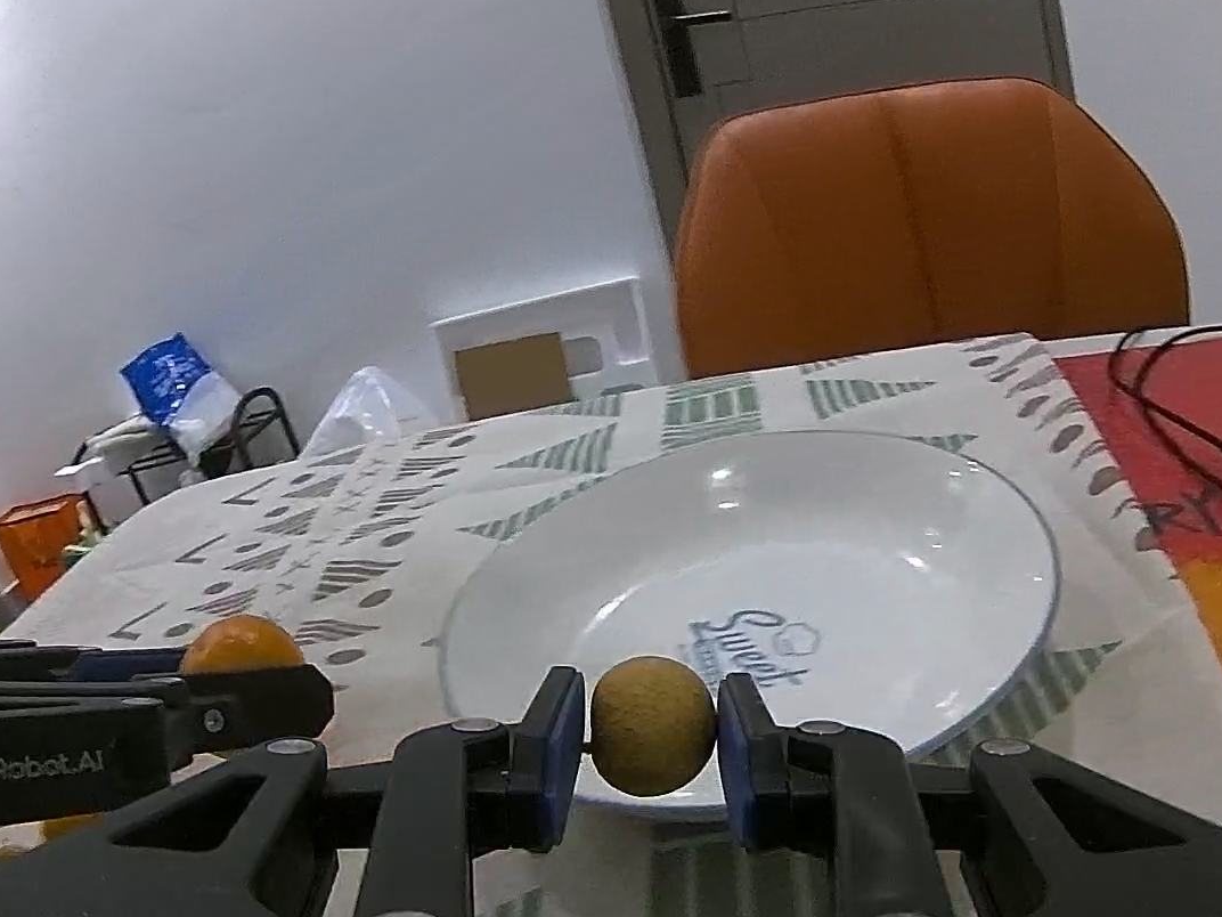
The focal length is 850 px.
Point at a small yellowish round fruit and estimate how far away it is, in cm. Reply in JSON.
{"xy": [653, 712], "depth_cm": 12.5}
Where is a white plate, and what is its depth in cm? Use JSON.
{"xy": [874, 578], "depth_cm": 30.7}
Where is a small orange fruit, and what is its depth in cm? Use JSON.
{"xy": [229, 646], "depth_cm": 19.3}
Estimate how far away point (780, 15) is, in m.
1.441
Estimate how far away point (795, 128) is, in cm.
72.6
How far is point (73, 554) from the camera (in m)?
1.948
